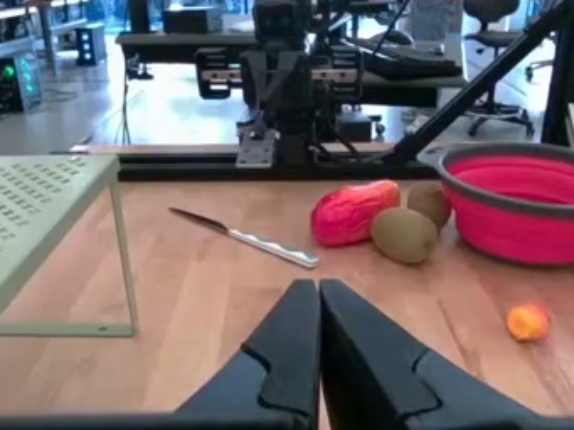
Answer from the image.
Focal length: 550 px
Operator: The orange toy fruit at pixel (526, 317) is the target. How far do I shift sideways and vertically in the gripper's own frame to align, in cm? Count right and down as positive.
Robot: [19.6, 17.6]
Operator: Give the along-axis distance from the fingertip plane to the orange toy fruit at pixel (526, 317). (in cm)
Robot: 27.6
